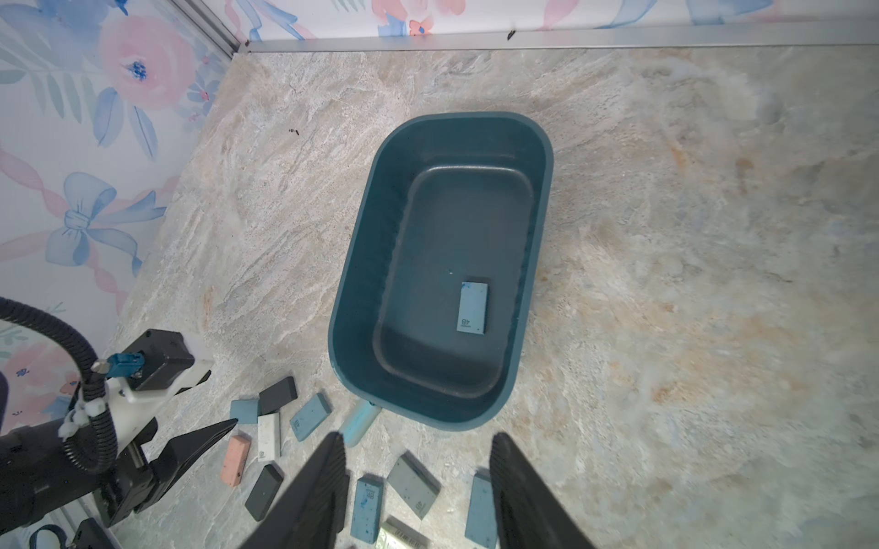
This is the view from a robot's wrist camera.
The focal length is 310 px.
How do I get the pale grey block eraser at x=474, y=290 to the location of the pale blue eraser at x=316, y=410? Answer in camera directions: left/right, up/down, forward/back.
Left by 161 mm, down by 120 mm, forward by 38 mm.
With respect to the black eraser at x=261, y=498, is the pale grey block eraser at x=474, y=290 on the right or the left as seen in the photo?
Right.
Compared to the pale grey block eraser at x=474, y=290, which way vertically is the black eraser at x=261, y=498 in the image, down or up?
Down.
